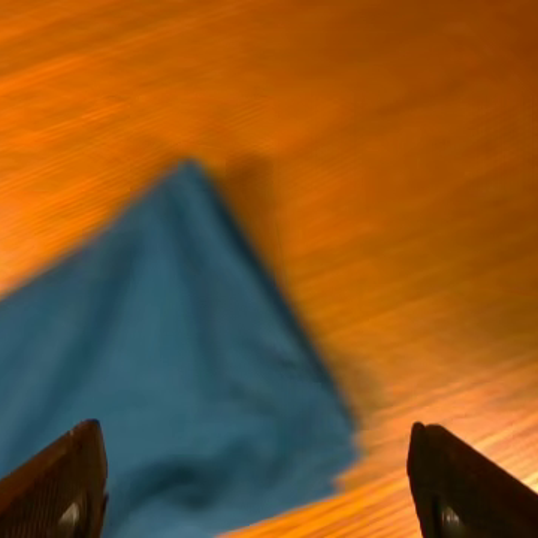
[request] Please report the left/right offset of the blue fabric near [145, 341] from the gripper.
A: 60 mm to the left B: 60 mm to the right
[reply] A
[request] Suppose you drive the end effector forward by 300 mm. Would you still come up short of the blue fabric near [145, 341]?
A: No B: Yes
[reply] A
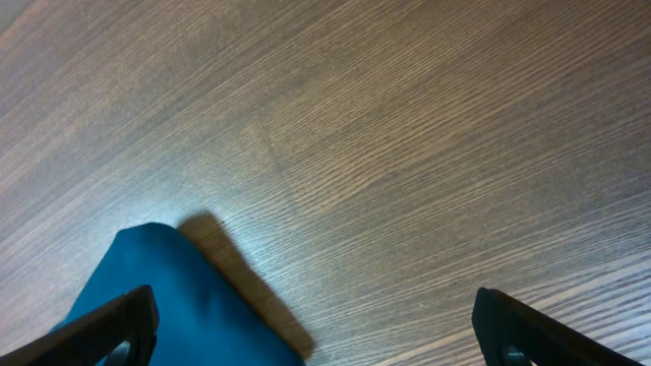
[request] Please report the left/right offset of the blue fabric near [214, 333] from the gripper.
A: 86 mm to the left B: 86 mm to the right
[reply] A
[request] Suppose you drive the end effector forward by 63 mm. Would you still come up short of the blue fabric near [214, 333]?
A: No B: Yes
[reply] B
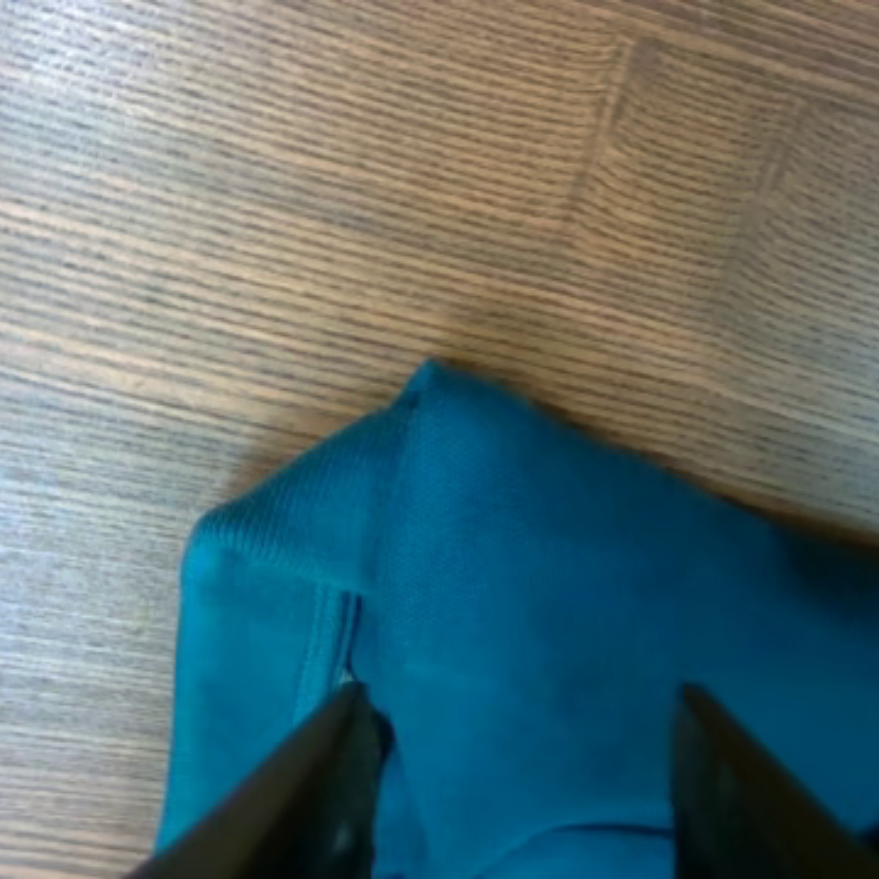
[request] Please report the left/right offset of the blue fabric near [470, 557] from the gripper. No need to be exact.
[reply] 11 mm to the left
[request] Suppose you drive the end effector forward by 30 mm. Would you still come up short of the blue fabric near [470, 557]?
A: Yes B: No
[reply] A
